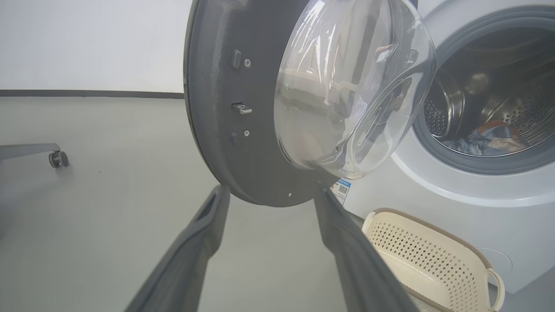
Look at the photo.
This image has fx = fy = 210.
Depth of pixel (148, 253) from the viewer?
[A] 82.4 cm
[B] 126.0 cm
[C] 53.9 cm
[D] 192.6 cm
[C] 53.9 cm
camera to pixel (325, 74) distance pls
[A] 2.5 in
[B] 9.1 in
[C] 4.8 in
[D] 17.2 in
[B] 9.1 in
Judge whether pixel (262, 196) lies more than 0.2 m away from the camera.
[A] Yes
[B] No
[A] Yes
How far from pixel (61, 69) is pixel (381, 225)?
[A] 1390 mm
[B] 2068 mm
[B] 2068 mm
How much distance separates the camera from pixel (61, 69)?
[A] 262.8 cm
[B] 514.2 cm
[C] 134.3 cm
[C] 134.3 cm
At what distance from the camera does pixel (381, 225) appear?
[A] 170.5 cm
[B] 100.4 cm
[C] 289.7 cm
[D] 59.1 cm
[D] 59.1 cm
